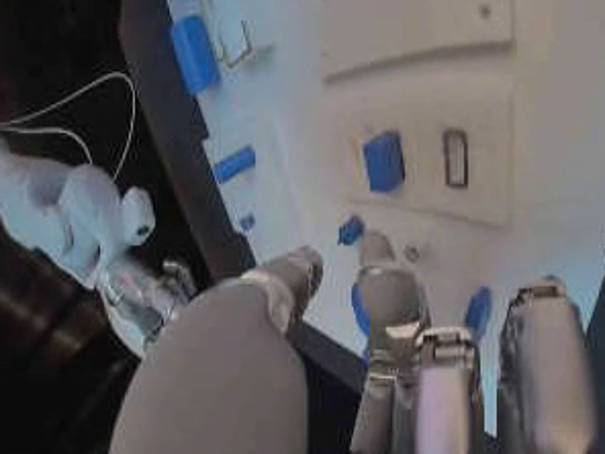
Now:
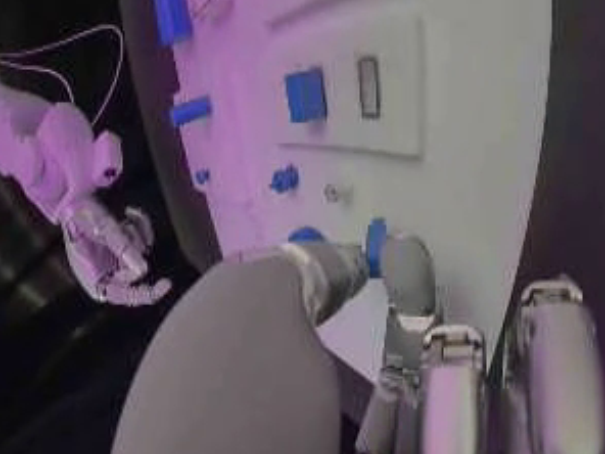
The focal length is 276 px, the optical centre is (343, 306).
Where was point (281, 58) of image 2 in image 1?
[344, 117]
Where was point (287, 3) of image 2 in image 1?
[350, 59]
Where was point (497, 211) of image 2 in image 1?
[577, 272]
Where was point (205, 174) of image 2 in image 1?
[249, 221]
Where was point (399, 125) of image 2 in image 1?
[489, 196]
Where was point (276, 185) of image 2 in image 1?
[343, 240]
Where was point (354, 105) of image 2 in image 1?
[438, 174]
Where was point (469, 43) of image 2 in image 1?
[558, 123]
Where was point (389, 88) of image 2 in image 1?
[478, 162]
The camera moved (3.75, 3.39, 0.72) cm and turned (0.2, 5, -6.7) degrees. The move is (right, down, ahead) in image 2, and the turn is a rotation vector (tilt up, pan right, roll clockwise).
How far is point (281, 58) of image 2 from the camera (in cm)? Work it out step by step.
Same point in image 1: (344, 117)
Lens distortion: too large to triangulate
Estimated depth ~ 14.6 cm
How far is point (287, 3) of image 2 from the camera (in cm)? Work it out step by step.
Same point in image 1: (350, 59)
Lens distortion: too large to triangulate
Estimated depth ~ 11.9 cm
